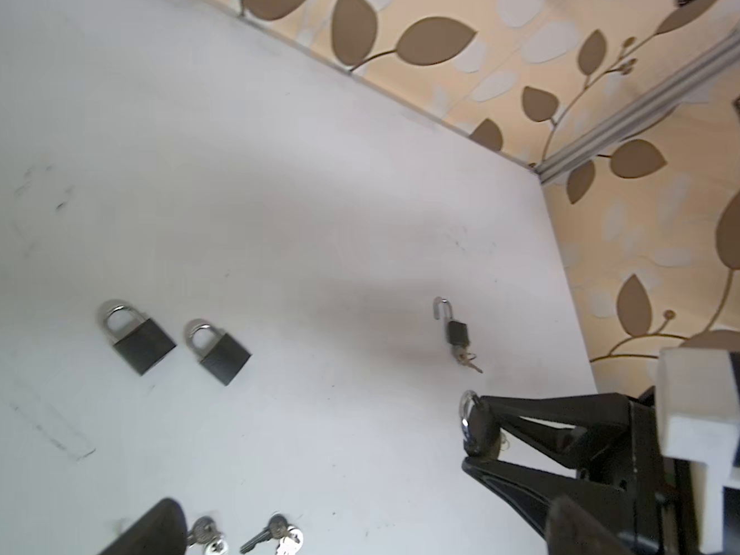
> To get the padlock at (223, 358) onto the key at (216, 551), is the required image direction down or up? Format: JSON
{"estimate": "down"}
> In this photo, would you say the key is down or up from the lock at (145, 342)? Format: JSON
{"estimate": "down"}
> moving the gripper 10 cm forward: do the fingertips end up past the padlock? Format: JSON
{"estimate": false}
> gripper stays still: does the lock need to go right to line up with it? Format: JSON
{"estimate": true}
